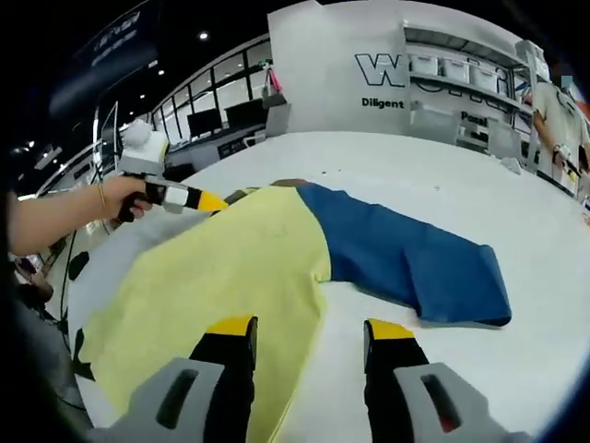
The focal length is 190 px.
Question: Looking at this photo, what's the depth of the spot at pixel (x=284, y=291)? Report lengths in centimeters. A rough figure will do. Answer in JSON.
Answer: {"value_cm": 16}

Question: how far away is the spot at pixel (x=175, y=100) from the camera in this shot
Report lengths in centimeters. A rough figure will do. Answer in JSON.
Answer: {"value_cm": 345}

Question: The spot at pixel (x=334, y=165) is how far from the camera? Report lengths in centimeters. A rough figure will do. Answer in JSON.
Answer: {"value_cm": 43}

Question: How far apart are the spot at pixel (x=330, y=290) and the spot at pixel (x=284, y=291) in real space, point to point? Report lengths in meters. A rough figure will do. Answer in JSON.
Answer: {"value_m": 0.04}

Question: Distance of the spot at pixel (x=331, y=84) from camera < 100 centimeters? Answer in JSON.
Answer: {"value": false}

